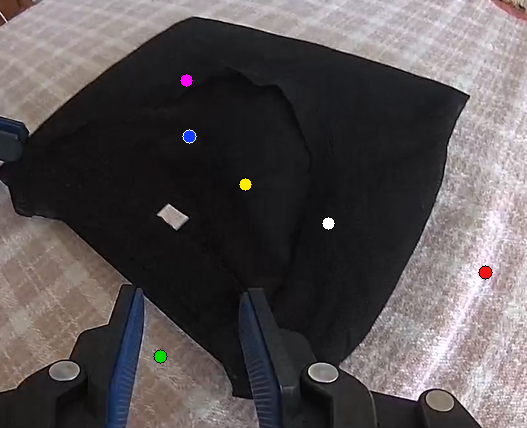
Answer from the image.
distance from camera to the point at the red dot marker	0.18 metres
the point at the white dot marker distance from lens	0.19 metres
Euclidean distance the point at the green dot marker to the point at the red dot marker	0.16 metres
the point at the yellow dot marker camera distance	0.20 metres
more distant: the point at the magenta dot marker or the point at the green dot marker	The point at the magenta dot marker
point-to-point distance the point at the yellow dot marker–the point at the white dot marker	0.05 metres
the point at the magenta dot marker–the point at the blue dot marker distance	0.06 metres
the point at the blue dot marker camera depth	0.22 metres
